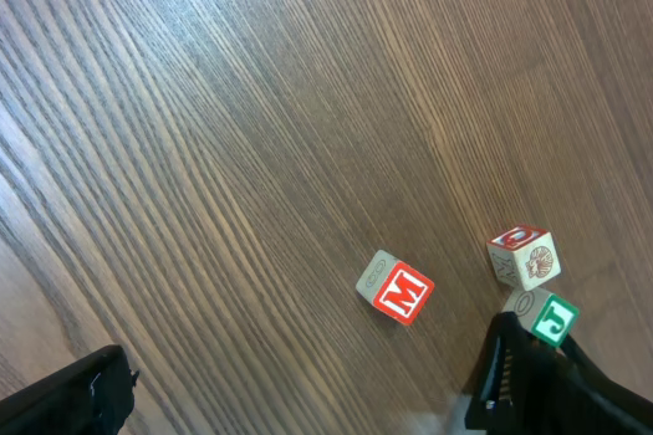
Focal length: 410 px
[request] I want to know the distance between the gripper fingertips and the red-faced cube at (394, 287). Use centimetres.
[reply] approx. 14.3 cm
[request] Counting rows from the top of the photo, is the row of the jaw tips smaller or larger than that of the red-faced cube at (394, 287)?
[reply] larger
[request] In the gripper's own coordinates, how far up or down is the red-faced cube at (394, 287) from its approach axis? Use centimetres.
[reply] down: 6.3 cm
